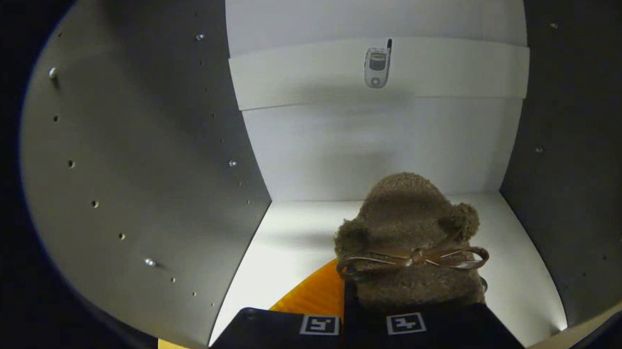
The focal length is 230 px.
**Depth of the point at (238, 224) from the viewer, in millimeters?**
266 mm

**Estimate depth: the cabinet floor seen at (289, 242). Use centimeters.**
27.1 cm

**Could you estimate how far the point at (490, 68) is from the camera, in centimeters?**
16.6 cm

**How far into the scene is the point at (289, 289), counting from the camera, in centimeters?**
21.1 cm

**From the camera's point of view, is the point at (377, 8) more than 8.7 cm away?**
Yes

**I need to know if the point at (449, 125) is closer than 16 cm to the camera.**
No

